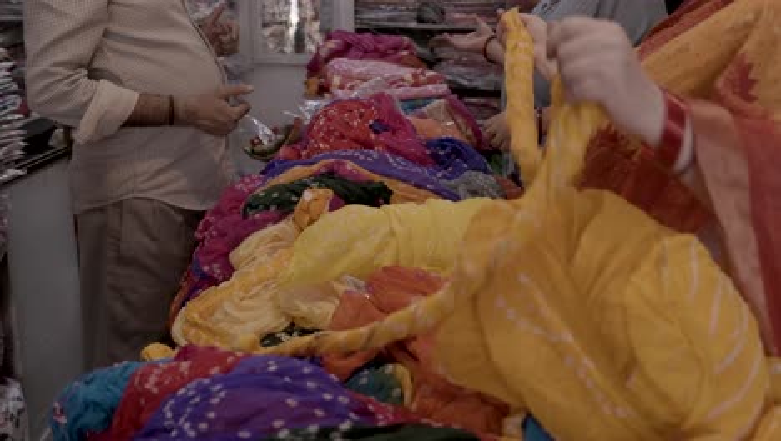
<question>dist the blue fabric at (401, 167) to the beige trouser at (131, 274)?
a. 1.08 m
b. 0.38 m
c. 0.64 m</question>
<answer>c</answer>
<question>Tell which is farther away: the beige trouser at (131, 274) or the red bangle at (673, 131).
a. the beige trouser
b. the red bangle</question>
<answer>a</answer>
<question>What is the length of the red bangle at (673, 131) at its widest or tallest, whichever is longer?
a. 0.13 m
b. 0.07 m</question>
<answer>b</answer>
